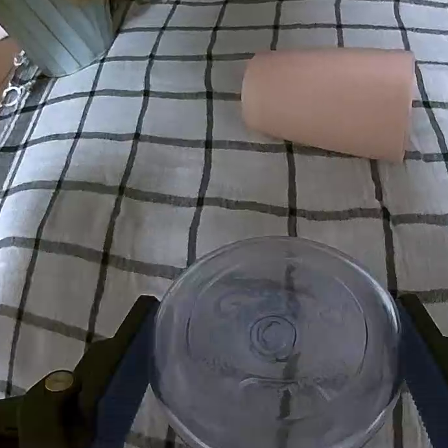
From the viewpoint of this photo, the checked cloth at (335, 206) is 0.248 m away.
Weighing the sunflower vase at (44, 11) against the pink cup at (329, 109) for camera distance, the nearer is the pink cup.
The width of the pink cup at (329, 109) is 0.066 m.
